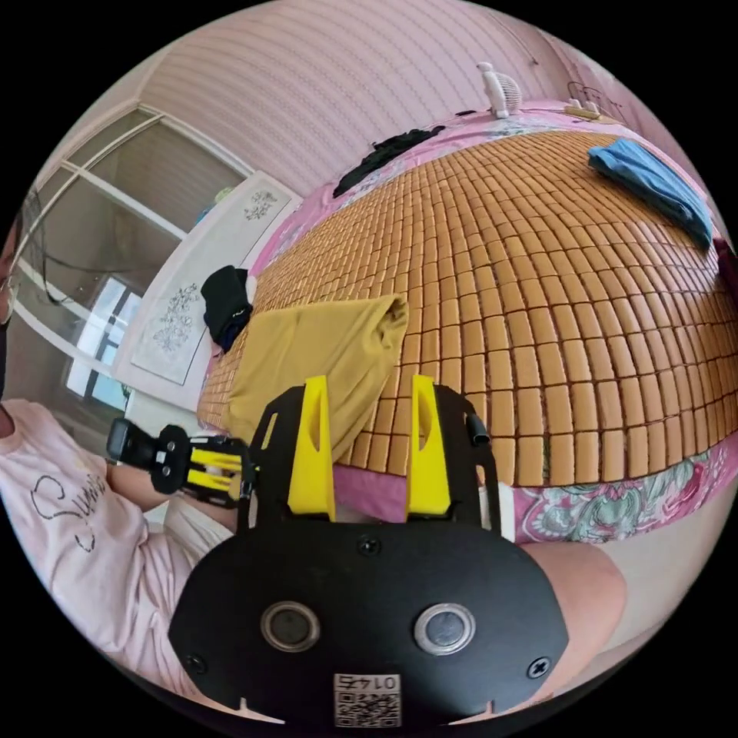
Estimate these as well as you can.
estimated depth of the point at column 563, row 386	5.5 inches
depth of the point at column 309, row 192	59.3 inches
depth excess of the point at column 241, row 294 over the point at column 386, row 194	10.4 inches
farther target (the point at column 366, row 415, the point at column 327, row 184)	the point at column 327, row 184
the point at column 377, row 236 depth value	17.2 inches
